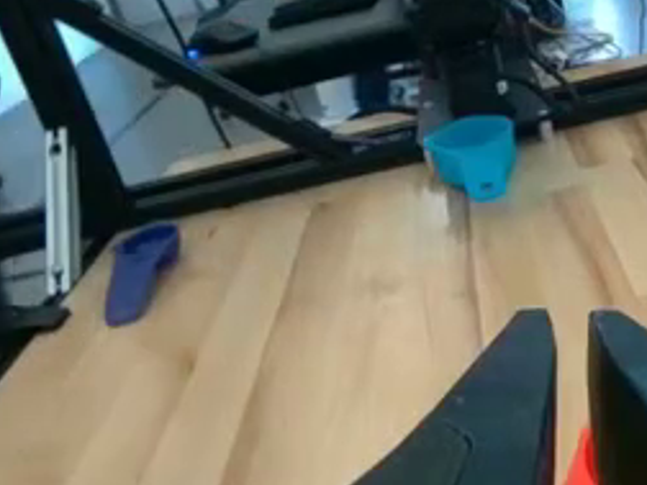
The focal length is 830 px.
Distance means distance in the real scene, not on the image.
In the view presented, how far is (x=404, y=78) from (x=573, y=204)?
21.56 inches

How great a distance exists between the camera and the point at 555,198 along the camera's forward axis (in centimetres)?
61.1

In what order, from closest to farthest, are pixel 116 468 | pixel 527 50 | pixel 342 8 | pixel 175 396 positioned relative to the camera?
1. pixel 116 468
2. pixel 175 396
3. pixel 527 50
4. pixel 342 8

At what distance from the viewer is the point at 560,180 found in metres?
0.636

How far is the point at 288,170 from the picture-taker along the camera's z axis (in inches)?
31.42

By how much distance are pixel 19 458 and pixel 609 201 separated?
410 millimetres

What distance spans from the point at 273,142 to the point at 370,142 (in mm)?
144

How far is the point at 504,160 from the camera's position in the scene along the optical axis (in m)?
0.653

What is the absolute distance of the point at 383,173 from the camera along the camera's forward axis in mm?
771

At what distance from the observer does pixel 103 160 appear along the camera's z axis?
81.5 cm

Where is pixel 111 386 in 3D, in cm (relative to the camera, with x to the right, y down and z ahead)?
(-12.9, 9.0, 57.2)

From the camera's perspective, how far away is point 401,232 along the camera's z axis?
64.4 cm

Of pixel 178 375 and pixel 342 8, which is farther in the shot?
pixel 342 8

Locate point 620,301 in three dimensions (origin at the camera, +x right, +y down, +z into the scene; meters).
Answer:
(0.173, 0.035, 0.465)

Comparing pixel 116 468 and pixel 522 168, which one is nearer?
pixel 116 468

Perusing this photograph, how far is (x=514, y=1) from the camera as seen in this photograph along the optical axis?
69.4 cm

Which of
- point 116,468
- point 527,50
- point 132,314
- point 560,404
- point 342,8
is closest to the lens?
point 560,404

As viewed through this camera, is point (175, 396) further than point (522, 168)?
No

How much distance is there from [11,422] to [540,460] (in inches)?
21.62

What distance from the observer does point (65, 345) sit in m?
0.649

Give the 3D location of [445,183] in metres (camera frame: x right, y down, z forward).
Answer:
(0.106, -0.050, 0.704)

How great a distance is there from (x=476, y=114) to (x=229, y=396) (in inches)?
13.78

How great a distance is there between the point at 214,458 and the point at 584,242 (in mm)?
267
